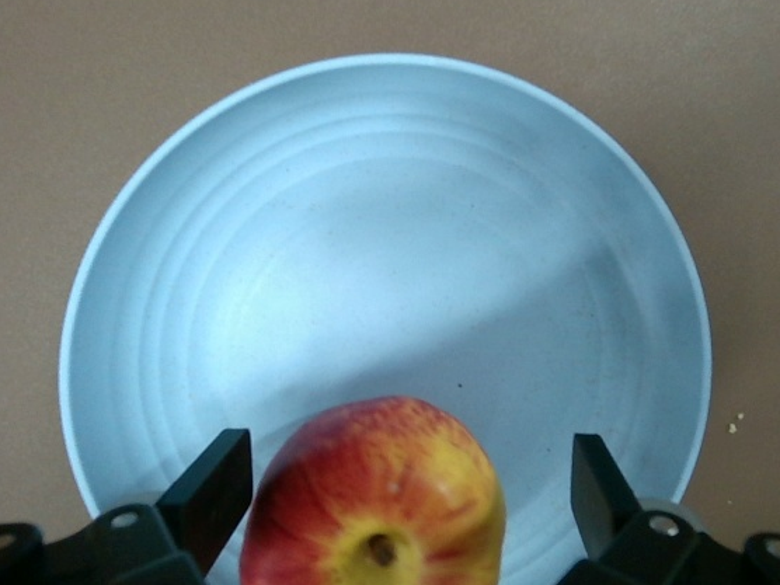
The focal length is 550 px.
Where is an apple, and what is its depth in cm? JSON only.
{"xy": [373, 495], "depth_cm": 13.4}
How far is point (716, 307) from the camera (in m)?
0.203
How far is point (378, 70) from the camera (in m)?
0.162
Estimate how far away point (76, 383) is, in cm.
15.9
